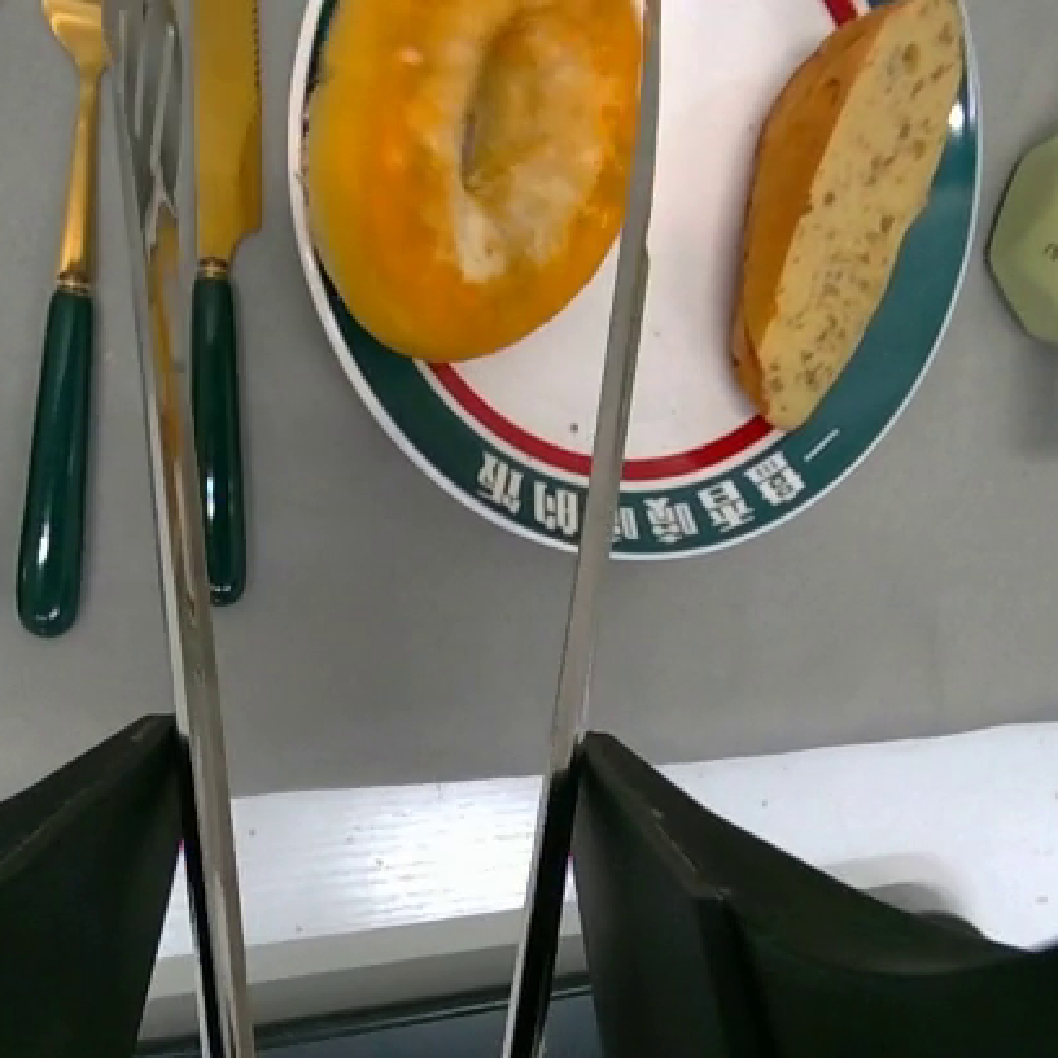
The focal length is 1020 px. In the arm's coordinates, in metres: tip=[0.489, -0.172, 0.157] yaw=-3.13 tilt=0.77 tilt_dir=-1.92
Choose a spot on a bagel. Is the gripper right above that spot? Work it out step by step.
Bagel: at (473, 123)
Going straight down, the gripper lands at: (232, 611)
Gap right in the picture ≈ 0.046 m
Gap up in the picture ≈ 0.113 m
Picture right, in the arm's axes = (cos(yaw), sin(yaw)) = (cos(-3.13), sin(-3.13)) = (-1.000, -0.012)
Picture up, in the arm's axes = (-sin(yaw), cos(yaw)) = (0.012, -1.000)
Move = gap right * picture right + gap up * picture up = 0.046 * (-1.000, -0.012) + 0.113 * (0.012, -1.000) = (-0.045, -0.114) m
Target = tip + move = (0.489, -0.172) + (-0.045, -0.114) = (0.444, -0.286) m
Length of the move = sqrt((-0.045)^2 + (-0.114)^2) = 0.123 m
Lined up (within 0.02 m)? 0.123 >= 0.02, so no
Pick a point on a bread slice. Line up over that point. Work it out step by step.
Bread slice: at (854, 141)
Going straight down, the gripper lands at: (232, 611)
Gap right in the picture ≈ 0.147 m
Gap up in the picture ≈ 0.119 m
Picture right, in the arm's axes = (cos(yaw), sin(yaw)) = (cos(-3.13), sin(-3.13)) = (-1.000, -0.012)
Picture up, in the arm's axes = (-sin(yaw), cos(yaw)) = (0.012, -1.000)
Move = gap right * picture right + gap up * picture up = 0.147 * (-1.000, -0.012) + 0.119 * (0.012, -1.000) = (-0.146, -0.121) m
Target = tip + move = (0.489, -0.172) + (-0.146, -0.121) = (0.343, -0.293) m
Length of the move = sqrt((-0.146)^2 + (-0.121)^2) = 0.190 m
Lined up before the move (within 0.02 m)? 0.190 >= 0.02, so no
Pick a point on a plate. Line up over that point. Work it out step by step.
Plate: at (501, 426)
Going straight down, the gripper lands at: (232, 611)
Gap right in the picture ≈ 0.072 m
Gap up in the picture ≈ 0.049 m
Picture right, in the arm's axes = (cos(yaw), sin(yaw)) = (cos(-3.13), sin(-3.13)) = (-1.000, -0.012)
Picture up, in the arm's axes = (-sin(yaw), cos(yaw)) = (0.012, -1.000)
Move = gap right * picture right + gap up * picture up = 0.072 * (-1.000, -0.012) + 0.049 * (0.012, -1.000) = (-0.071, -0.050) m
Target = tip + move = (0.489, -0.172) + (-0.071, -0.050) = (0.418, -0.222) m
Length of the move = sqrt((-0.071)^2 + (-0.050)^2) = 0.087 m
Lined up before the move (within 0.02 m)? 0.087 >= 0.02, so no
